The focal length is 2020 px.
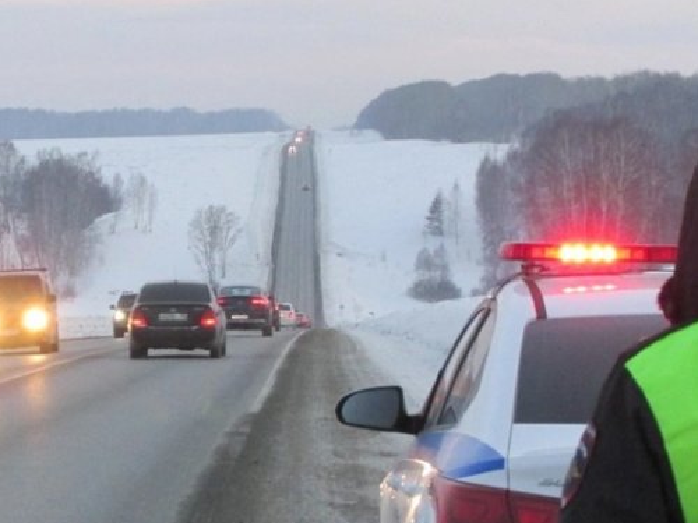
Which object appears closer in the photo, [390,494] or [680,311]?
[680,311]

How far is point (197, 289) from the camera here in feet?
131

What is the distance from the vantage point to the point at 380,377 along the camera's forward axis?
102 ft

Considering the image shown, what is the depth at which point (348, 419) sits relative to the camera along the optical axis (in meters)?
7.08

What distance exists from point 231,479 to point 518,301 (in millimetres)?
10343

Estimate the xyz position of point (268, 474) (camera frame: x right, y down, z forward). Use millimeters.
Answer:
(-655, 1751, 16563)

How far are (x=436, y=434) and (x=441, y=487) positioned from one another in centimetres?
70

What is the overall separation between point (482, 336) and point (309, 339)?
45.9m

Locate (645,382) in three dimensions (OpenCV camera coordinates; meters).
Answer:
(0.41, 0.17, 2.83)

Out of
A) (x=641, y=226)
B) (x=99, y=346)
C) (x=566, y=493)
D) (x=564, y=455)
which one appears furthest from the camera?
(x=641, y=226)

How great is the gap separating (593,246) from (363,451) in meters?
12.6

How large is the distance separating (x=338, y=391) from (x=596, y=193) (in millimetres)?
43653

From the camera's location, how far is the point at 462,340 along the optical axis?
284 inches

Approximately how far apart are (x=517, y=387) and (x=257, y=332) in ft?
194

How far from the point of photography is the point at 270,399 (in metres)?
26.4

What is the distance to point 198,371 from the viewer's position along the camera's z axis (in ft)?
112

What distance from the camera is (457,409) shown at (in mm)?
6213

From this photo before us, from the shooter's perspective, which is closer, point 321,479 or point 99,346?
point 321,479

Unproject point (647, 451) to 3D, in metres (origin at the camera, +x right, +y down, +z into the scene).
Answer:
(0.41, 0.26, 2.81)

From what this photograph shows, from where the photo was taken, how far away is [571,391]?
559 centimetres

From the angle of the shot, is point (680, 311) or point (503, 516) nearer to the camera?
point (680, 311)

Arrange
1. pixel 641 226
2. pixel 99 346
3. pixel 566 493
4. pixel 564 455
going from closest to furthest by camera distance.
pixel 566 493 → pixel 564 455 → pixel 99 346 → pixel 641 226

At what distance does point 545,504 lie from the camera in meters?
5.26
